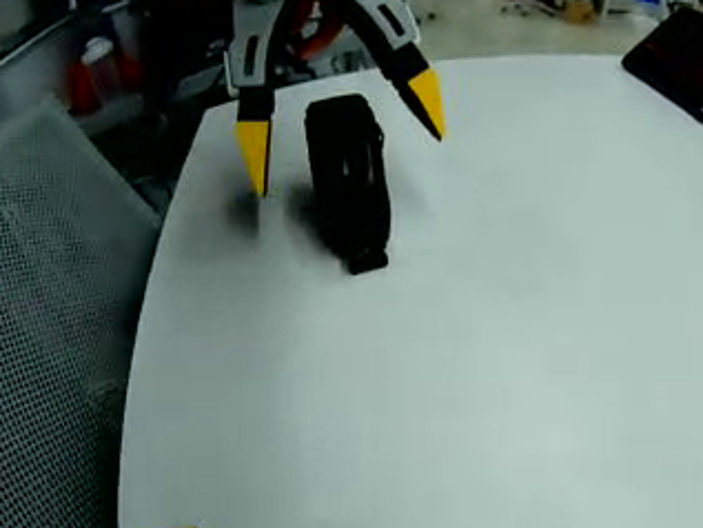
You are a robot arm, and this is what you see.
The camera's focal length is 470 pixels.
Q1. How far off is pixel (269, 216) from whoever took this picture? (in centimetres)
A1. roughly 34.9 centimetres

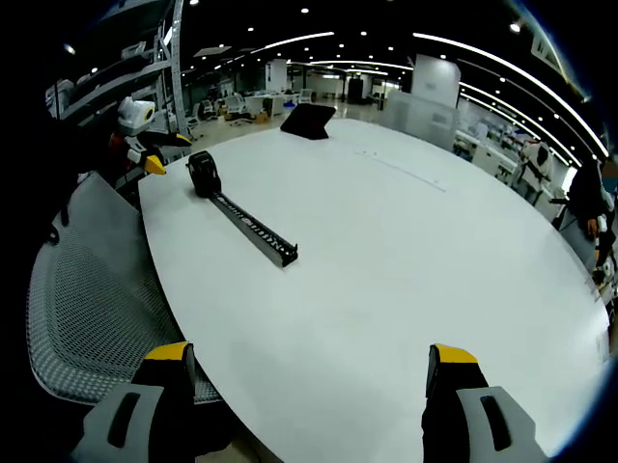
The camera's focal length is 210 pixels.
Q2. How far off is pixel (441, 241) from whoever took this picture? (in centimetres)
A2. roughly 29.4 centimetres

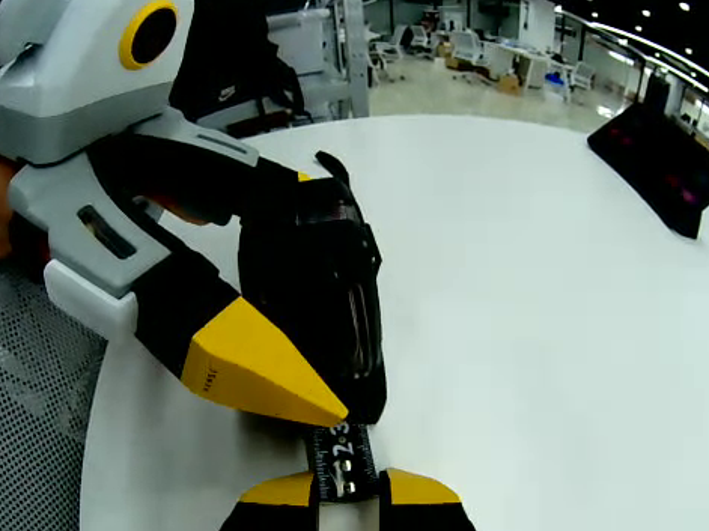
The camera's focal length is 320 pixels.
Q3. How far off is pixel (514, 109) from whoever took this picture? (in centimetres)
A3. roughly 262.6 centimetres

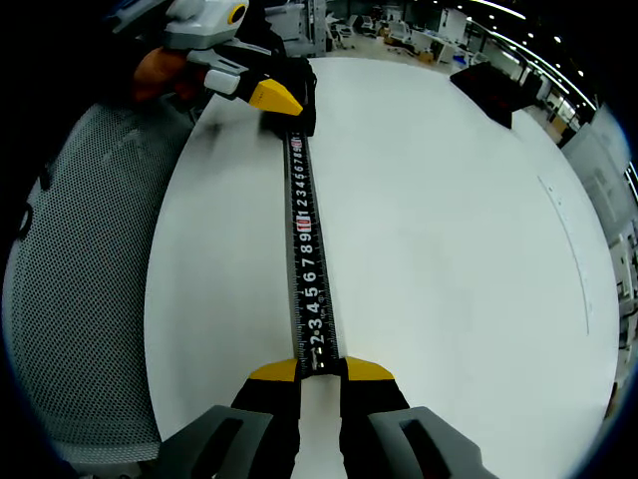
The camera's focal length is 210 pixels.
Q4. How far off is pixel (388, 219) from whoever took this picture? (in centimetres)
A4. roughly 16.6 centimetres

